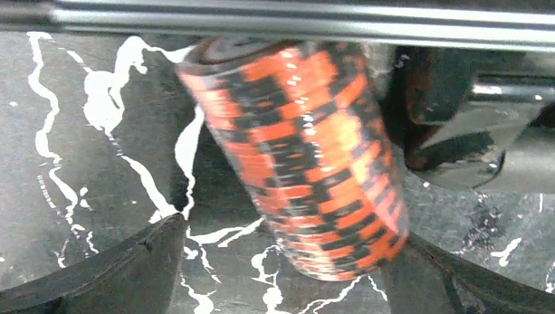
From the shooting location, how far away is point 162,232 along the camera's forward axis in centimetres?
12.6

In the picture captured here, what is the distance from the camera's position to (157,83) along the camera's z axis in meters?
0.12

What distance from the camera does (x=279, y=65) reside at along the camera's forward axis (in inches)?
3.11

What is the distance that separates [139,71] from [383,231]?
0.08 meters

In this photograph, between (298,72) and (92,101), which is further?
(92,101)

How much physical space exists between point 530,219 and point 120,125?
151mm

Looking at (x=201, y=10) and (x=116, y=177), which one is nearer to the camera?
(x=201, y=10)

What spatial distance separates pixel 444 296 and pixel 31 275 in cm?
17.2

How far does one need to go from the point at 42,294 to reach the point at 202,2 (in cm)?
6.3

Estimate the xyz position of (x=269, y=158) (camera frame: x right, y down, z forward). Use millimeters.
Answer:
(-2, 1, 89)

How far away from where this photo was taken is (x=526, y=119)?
0.08 meters

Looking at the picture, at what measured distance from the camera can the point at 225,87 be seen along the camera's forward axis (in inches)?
3.25

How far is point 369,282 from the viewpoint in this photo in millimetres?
168

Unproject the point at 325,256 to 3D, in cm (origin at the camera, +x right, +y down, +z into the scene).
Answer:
(1.3, 2.7, 10.4)

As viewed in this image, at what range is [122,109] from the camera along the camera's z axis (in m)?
0.12

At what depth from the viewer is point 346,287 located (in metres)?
0.17

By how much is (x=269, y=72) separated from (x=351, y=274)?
0.06 metres

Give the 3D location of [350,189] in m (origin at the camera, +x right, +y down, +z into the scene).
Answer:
(0.018, 0.008, 0.094)

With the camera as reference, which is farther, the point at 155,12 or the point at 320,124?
the point at 320,124

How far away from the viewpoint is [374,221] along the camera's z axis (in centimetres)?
10.1

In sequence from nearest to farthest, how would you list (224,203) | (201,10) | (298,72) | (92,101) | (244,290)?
(201,10), (298,72), (92,101), (224,203), (244,290)

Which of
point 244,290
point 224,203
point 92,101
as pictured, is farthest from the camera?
point 244,290
